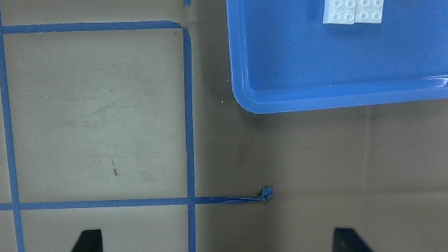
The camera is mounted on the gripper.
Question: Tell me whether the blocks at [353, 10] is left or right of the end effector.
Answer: right

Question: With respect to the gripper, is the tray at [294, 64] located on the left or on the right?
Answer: right

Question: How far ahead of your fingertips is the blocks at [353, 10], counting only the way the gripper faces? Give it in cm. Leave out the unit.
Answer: 31.9

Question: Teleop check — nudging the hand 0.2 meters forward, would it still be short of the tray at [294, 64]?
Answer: yes

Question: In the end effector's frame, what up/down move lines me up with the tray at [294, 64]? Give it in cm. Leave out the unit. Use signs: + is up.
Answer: 6.2

